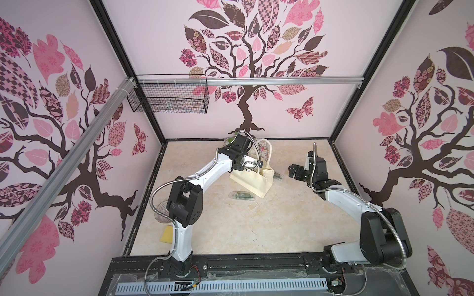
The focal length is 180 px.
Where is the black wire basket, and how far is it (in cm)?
(172, 90), 95.1 cm
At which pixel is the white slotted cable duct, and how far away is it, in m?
(276, 282), 0.719 m
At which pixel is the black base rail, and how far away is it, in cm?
(259, 267), 76.3 cm
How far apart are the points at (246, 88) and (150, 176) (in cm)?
77.7
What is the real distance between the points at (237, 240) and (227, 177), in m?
0.34
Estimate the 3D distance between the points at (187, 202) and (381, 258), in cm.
50.4
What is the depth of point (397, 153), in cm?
77.3
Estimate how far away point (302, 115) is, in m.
1.16
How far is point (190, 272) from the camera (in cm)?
73.0
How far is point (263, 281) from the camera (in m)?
0.72
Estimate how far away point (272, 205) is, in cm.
93.2
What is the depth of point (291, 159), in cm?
114.4
